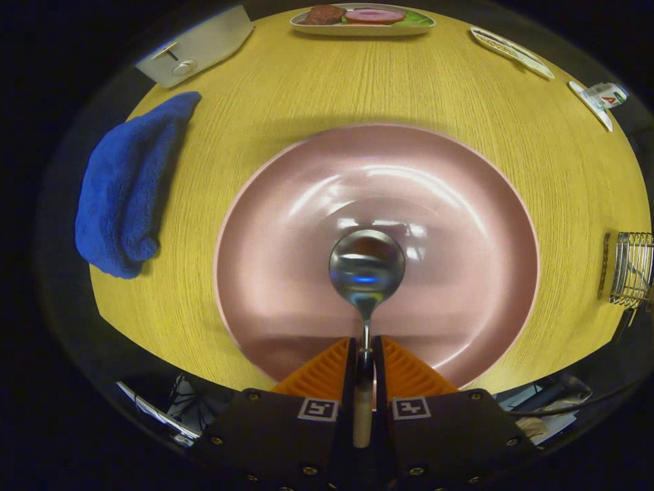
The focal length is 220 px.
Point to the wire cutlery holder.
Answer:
[636,269]

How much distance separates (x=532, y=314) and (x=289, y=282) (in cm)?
20.3

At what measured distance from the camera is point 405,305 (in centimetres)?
13.1

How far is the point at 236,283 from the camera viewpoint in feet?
0.432

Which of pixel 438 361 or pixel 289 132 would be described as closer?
pixel 438 361

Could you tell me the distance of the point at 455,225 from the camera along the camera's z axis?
12.4cm

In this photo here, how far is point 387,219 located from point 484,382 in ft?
0.625

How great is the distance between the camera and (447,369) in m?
0.119

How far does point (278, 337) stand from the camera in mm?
139

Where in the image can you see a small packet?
(601, 95)

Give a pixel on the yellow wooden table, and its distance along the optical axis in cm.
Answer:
(472, 103), 12.8 cm

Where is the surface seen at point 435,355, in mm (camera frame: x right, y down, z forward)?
(73, 89, 125)

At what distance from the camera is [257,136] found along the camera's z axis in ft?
0.496

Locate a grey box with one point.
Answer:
(196, 48)

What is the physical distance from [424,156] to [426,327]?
0.127 meters

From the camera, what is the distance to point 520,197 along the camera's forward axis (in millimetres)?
94

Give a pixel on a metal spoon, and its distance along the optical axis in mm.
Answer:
[366, 269], 121 mm

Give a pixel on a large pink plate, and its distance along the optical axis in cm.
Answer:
[281,225], 13.6 cm

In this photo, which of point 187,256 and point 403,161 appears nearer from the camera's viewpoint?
point 403,161

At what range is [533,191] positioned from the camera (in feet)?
0.401

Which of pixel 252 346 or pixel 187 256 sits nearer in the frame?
pixel 252 346

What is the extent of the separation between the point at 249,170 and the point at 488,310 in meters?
0.208

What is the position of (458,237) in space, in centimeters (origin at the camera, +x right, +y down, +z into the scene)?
(8.3, -0.7, 12.4)
